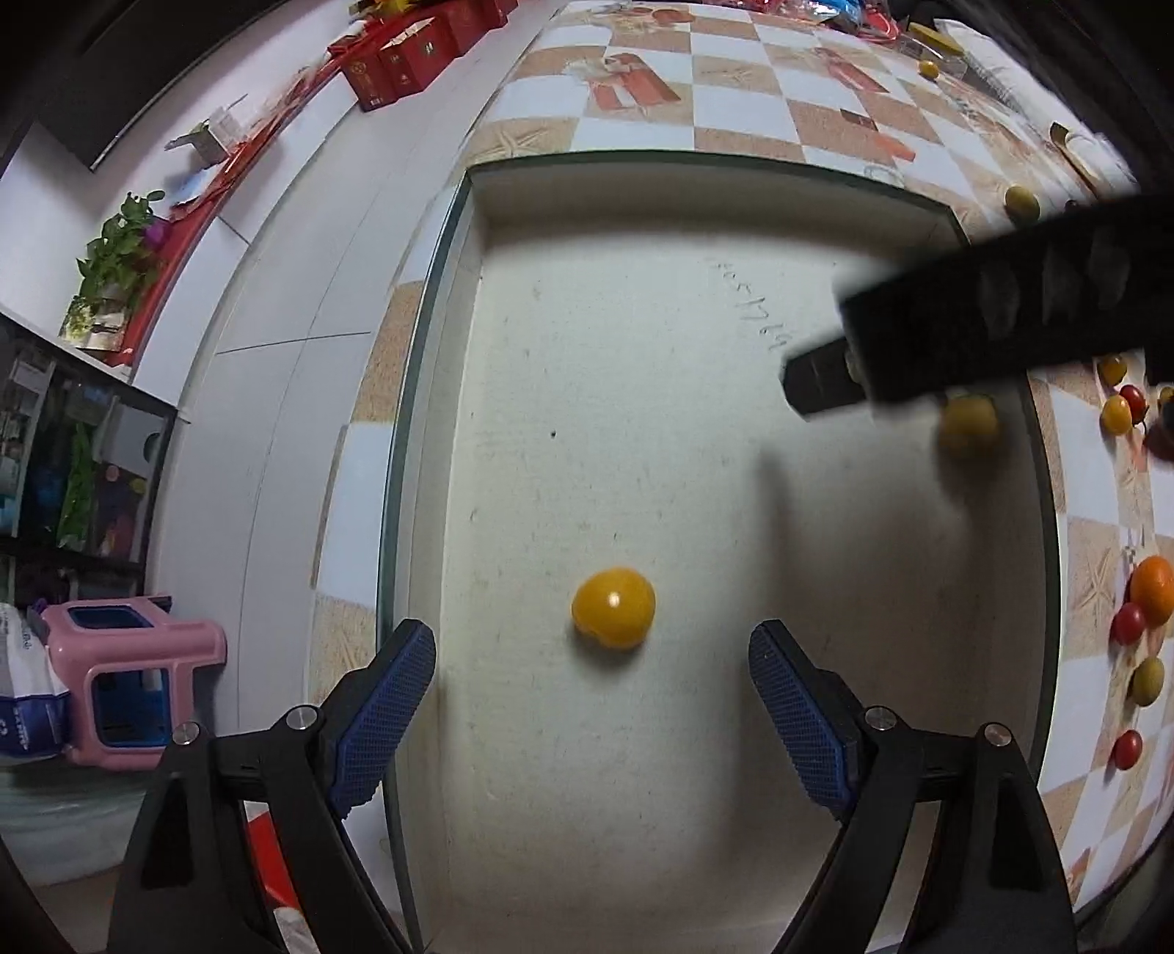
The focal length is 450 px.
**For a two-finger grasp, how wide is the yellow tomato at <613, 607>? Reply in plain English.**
Best guess: 2.2 cm.

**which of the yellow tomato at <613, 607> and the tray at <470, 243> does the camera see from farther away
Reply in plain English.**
Probably the tray.

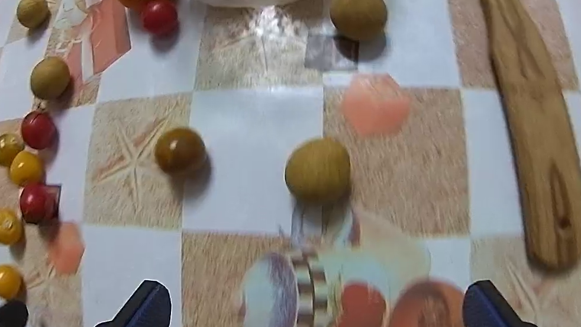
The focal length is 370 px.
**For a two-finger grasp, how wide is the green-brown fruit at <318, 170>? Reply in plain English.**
Best guess: 2.5 cm.

